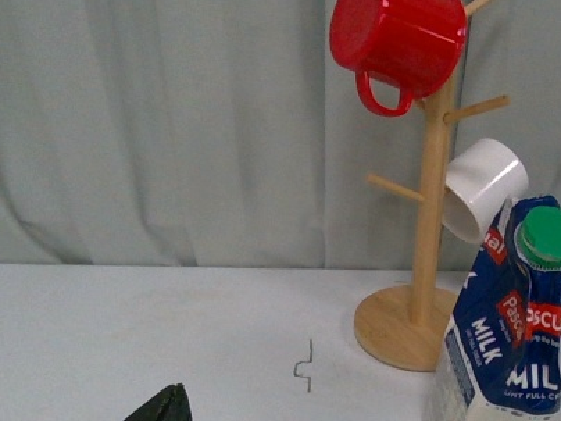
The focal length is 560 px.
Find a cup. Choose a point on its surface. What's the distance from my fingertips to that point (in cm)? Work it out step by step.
Where the fingertips would meet: pixel (404, 391), depth ~ 10.2 cm
Cup: pixel (397, 29), depth ~ 34.8 cm
Ahead = object depth - fingertip depth = 34.8 - 10.2 = 24.6 cm
Right of the fingertips ~ 1.8 cm
Down from the fingertips ~ -17.5 cm
Straight-line distance = sqrt(ahead**2 + right**2 + down**2) = sqrt(24.6**2 + 1.8**2 + (-17.5)**2) = 30.2 cm
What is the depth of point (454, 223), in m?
0.502
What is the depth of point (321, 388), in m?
0.474
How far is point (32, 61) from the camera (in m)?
0.476
